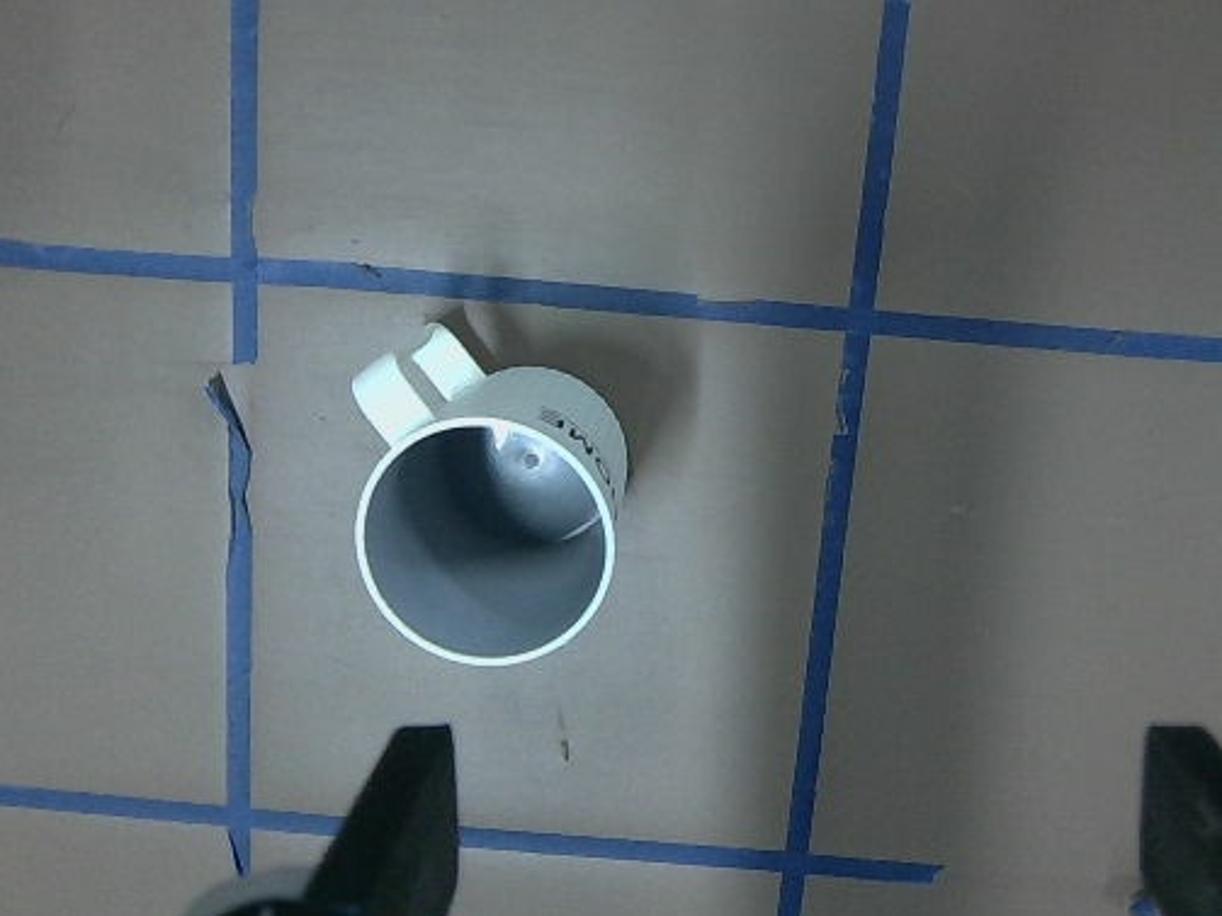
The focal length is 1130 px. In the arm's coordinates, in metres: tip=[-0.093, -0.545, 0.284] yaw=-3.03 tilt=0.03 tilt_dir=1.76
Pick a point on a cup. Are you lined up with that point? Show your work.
Cup: at (494, 492)
Spot straight below the gripper: (738, 389)
Error right in the image ≈ -0.099 m
Error up in the image ≈ -0.040 m
Image right, in the arm's axes = (cos(yaw), sin(yaw)) = (cos(-3.03), sin(-3.03)) = (-0.994, -0.111)
Image up, in the arm's axes = (-sin(yaw), cos(yaw)) = (0.111, -0.994)
Move = error right × image right + error up × image up = -0.099 × (-0.994, -0.111) + (-0.040) × (0.111, -0.994) = (0.094, 0.051) m
New position = tip + move = (-0.093, -0.545) + (0.094, 0.051) = (0.001, -0.494) m
Distance to move = √(0.094² + 0.051²) = 0.107 m
Lined up (within 0.02 m)? 0.107 ≥ 0.02, so no
